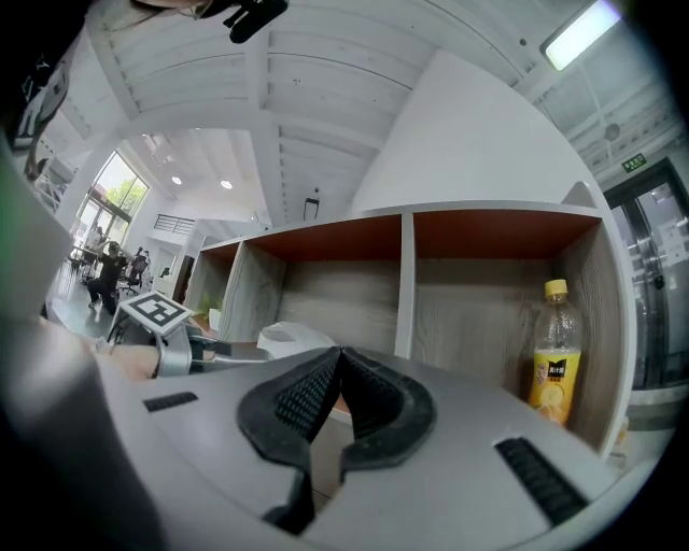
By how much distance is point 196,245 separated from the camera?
7.984ft

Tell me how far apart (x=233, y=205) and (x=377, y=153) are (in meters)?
6.62

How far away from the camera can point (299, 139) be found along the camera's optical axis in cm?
148.8

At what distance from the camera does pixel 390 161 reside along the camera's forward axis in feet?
3.58

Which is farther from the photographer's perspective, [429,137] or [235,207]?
[235,207]

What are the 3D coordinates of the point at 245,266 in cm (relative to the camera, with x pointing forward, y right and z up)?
(30.0, -20.0, 0.9)

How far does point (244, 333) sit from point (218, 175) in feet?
21.56

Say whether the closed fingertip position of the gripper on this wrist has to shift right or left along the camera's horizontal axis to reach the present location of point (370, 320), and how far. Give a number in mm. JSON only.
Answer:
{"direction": "right", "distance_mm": 53}

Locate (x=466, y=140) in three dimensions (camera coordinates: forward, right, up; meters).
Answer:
(0.399, 0.432, 0.463)

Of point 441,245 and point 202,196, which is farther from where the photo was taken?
point 202,196

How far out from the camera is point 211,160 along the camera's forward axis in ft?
11.63

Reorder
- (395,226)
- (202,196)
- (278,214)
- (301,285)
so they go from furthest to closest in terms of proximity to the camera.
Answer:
(202,196), (278,214), (301,285), (395,226)

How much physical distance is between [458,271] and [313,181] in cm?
235.6

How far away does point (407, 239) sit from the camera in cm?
15.0

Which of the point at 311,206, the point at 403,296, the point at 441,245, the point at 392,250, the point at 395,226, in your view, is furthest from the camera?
the point at 311,206

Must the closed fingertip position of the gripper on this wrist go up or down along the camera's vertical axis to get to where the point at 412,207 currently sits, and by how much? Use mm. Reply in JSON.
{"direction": "up", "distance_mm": 121}

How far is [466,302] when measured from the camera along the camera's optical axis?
212mm

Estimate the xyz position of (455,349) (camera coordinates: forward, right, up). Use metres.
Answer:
(0.200, 0.165, -0.117)

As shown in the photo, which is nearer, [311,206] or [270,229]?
[270,229]

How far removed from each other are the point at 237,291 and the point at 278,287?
0.11m

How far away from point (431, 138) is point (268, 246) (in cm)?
88.8

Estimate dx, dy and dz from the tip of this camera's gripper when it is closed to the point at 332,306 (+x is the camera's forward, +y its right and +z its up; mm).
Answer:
(209, -18, -17)

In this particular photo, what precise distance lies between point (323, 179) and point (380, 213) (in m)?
2.26

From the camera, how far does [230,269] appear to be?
53.1 centimetres

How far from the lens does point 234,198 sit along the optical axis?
5.31 meters

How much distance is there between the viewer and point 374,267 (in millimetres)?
301

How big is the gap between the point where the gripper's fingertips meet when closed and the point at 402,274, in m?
0.09
